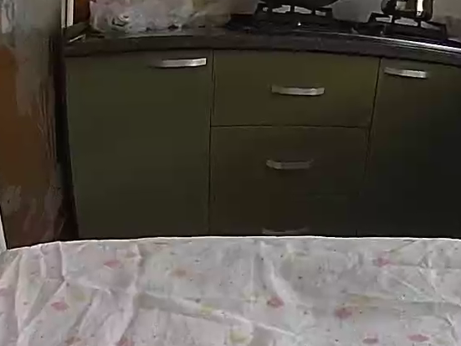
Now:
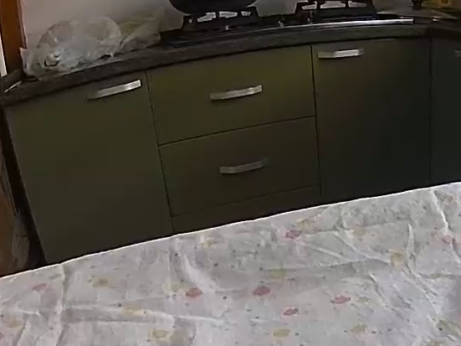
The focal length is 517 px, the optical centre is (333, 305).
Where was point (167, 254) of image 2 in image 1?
[252, 257]
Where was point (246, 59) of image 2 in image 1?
[314, 59]
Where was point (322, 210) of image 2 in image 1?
[408, 244]
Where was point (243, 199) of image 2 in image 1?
[283, 197]
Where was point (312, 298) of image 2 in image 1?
[391, 330]
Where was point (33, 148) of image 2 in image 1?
[85, 104]
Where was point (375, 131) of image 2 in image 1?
[424, 155]
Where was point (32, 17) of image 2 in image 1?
out of view
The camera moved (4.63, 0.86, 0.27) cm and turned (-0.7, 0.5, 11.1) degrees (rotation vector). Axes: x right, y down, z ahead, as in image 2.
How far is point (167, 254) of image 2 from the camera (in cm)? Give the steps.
In image 1: (252, 257)
Lens distortion: too large to triangulate
Depth ≈ 31.5 cm
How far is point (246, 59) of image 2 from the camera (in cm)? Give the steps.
In image 1: (314, 59)
Lens distortion: too large to triangulate
Depth ≈ 130.2 cm
